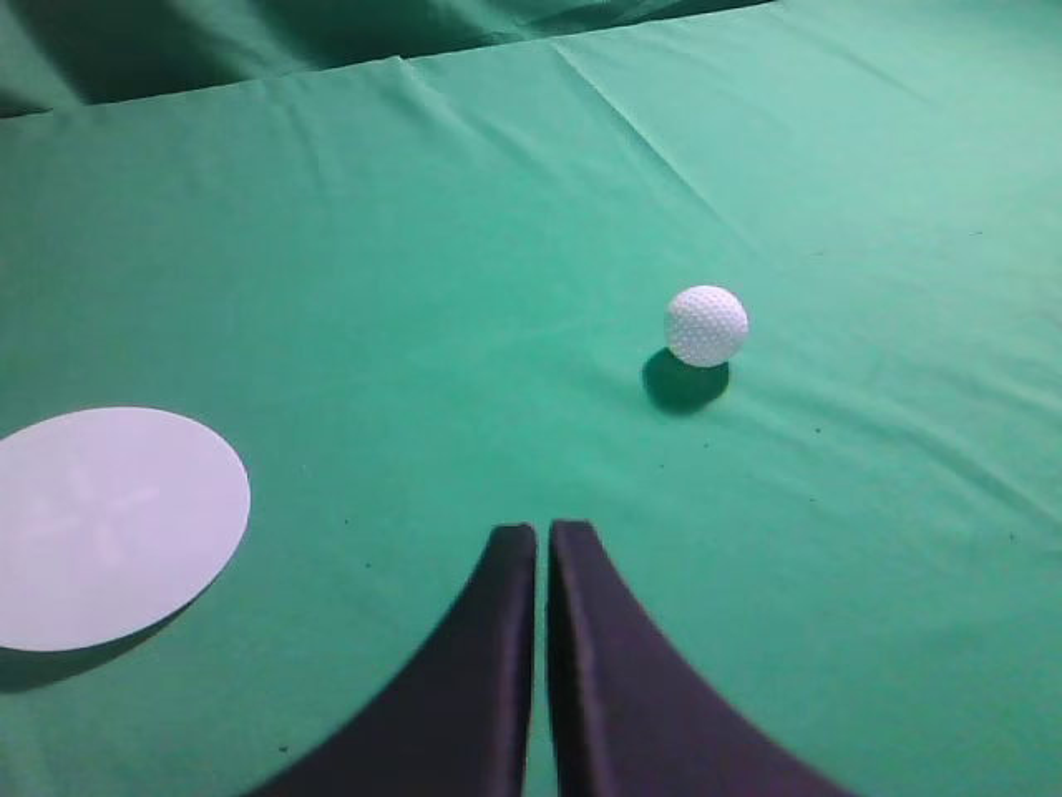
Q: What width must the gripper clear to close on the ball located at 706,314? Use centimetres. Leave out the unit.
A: 3.7
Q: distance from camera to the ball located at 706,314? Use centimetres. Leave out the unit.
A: 37.9
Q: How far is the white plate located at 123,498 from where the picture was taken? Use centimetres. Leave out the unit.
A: 33.9
